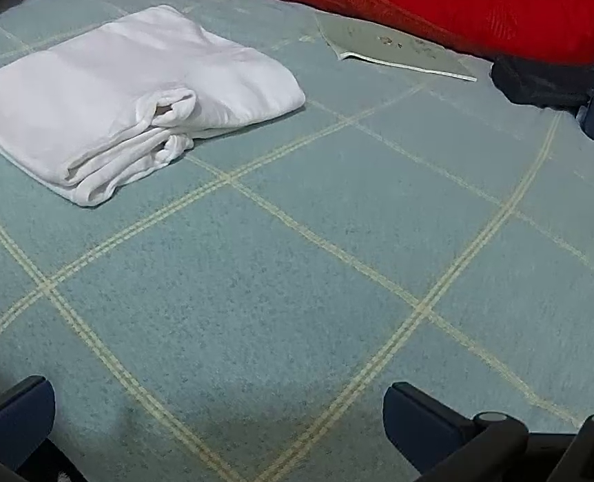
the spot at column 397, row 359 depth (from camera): 26.5 centimeters
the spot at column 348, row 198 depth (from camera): 36.1 centimeters
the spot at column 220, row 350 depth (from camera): 25.1 centimeters
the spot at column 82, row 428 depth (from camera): 21.5 centimeters
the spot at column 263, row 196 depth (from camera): 34.7 centimeters
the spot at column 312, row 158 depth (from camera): 39.2 centimeters
